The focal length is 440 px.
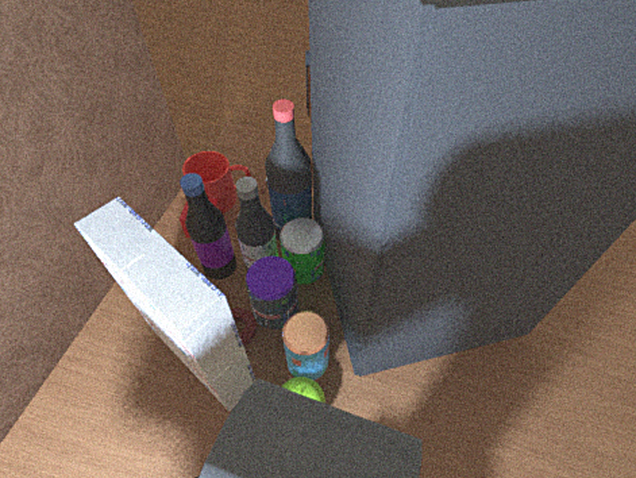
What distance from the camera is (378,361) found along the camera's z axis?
2.207 feet

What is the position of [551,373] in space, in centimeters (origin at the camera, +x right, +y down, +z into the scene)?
(38.6, 22.2, 71.0)

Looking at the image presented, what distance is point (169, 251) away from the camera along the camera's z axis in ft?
1.635

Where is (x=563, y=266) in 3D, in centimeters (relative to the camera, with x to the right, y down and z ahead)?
(31.3, 3.5, 54.2)

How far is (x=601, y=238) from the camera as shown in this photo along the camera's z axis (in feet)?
1.637

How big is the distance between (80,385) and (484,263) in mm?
627

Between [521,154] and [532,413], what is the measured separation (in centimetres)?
50.8

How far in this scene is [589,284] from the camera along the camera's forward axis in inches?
31.63

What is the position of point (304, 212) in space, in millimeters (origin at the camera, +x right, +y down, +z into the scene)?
(-23, -47, 791)

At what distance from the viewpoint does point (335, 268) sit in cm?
71.1

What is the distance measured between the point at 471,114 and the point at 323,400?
1.600 ft

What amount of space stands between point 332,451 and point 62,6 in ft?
2.796

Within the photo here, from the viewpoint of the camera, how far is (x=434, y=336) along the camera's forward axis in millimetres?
642

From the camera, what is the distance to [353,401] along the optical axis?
692mm

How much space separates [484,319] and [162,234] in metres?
0.607

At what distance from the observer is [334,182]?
22.97 inches

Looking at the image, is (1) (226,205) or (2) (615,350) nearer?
(2) (615,350)

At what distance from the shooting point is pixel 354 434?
0.710 feet

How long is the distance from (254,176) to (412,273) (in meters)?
0.582
